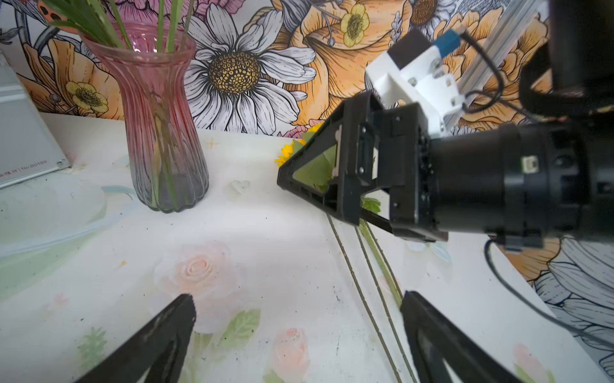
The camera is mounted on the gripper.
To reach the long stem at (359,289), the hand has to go right.
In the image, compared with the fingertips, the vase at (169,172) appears higher.
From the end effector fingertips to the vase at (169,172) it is 26.4 centimeters.
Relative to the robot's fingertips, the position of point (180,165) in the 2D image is higher.
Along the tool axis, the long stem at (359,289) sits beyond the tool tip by 15.2 centimeters.
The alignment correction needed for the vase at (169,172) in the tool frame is 17.2 centimeters to the left and 2.6 centimeters down.
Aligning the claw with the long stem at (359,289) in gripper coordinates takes 8.5 centimeters to the right and 17.9 centimeters down.
